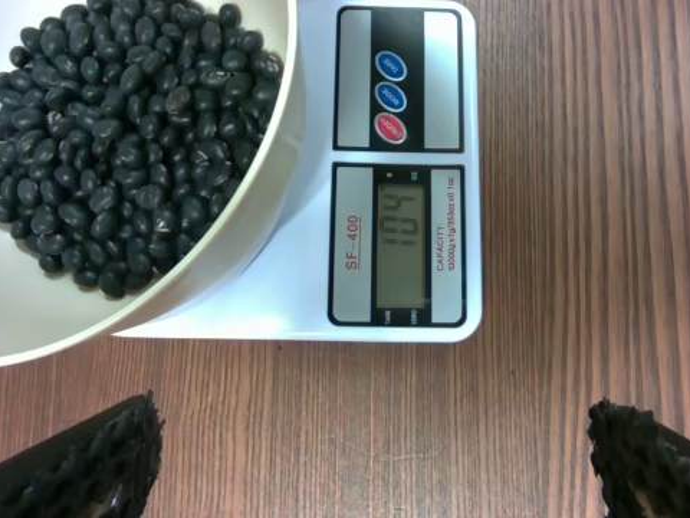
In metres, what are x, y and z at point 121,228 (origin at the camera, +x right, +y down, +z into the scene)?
(-0.081, -0.011, 0.179)

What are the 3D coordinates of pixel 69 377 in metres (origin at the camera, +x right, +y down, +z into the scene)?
(-0.128, 0.055, 0.229)

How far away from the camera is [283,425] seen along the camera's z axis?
0.208 metres

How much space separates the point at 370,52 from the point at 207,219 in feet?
0.338

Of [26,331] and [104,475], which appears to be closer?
[104,475]

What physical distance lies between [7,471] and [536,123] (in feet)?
0.706

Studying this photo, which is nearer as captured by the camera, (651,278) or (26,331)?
(26,331)

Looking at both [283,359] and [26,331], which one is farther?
[283,359]

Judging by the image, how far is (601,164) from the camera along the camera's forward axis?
200 mm

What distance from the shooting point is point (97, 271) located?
18.4 cm

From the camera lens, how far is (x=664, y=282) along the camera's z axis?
18.8cm

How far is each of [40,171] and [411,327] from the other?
152 millimetres

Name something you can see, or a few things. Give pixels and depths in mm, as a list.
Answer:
- grey display [407, 246]: 191 mm

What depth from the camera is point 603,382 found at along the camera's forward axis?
187 mm

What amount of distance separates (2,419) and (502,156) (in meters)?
0.264

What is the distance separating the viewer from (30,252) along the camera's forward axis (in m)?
0.191

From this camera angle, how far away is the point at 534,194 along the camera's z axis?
8.01 inches

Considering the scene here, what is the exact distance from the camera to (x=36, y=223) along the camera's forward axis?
0.184 meters
